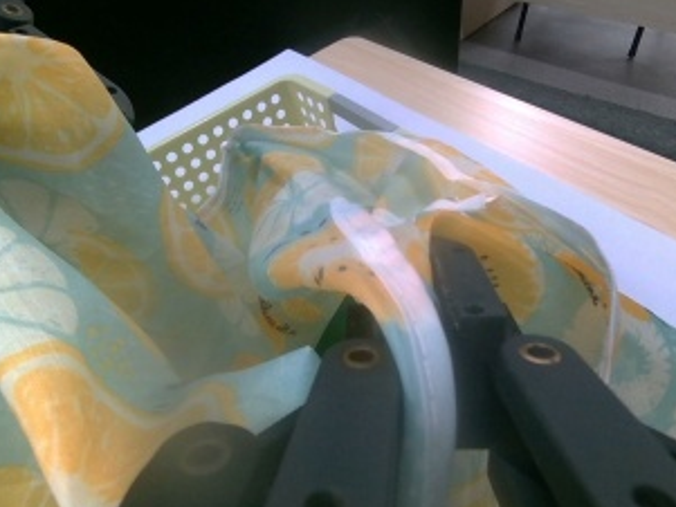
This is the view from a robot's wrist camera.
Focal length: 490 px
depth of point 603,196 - 0.40 m.
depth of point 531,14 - 2.05 m.
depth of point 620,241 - 0.35 m.
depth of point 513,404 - 0.06 m.
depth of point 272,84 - 0.44 m.
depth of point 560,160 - 0.44 m.
